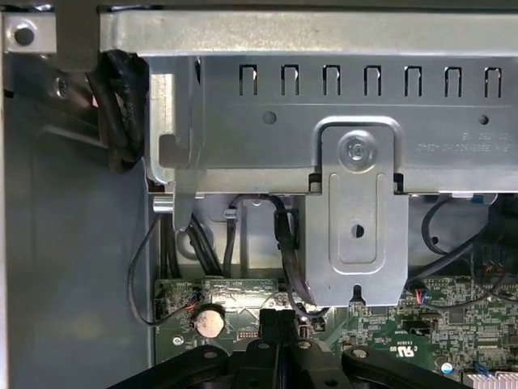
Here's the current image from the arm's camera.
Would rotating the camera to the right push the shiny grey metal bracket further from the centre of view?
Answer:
No
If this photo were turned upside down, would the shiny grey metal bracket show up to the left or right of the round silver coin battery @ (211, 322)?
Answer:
Left
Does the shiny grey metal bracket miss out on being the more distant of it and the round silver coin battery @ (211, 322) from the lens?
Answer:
Yes
